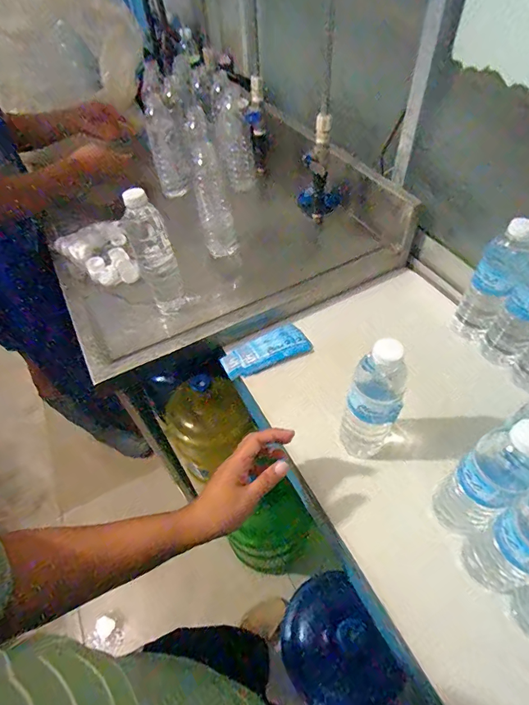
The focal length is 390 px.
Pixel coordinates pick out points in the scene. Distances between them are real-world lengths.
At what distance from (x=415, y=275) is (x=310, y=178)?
0.28 metres

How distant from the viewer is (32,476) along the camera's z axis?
57.51 inches

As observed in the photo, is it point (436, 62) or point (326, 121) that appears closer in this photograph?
point (436, 62)

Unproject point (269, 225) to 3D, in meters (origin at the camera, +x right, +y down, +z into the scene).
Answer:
(0.011, -0.254, 0.777)

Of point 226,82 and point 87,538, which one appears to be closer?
point 87,538

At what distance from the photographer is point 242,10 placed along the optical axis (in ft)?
3.34

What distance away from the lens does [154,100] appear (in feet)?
2.66

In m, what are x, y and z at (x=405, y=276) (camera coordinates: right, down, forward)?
(0.275, -0.149, 0.763)

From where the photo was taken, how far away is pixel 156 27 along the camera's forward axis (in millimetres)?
1249

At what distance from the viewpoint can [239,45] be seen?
1.10 m

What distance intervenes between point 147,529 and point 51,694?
0.20 metres

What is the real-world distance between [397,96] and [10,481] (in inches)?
65.24

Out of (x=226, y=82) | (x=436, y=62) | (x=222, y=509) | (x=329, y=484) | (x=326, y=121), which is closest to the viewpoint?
(x=222, y=509)

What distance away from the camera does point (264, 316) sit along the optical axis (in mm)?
687

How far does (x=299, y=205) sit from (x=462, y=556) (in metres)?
0.65

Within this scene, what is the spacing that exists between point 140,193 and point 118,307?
22.2 centimetres

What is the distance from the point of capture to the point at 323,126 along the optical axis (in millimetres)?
691

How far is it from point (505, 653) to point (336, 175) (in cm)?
75.2

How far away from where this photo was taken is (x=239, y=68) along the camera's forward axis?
3.794 ft

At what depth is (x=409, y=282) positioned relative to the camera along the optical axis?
0.75m

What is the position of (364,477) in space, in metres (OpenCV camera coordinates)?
(0.137, 0.171, 0.532)

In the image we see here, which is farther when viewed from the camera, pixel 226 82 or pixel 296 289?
pixel 226 82

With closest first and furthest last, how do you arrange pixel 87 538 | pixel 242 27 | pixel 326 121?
pixel 87 538 < pixel 326 121 < pixel 242 27
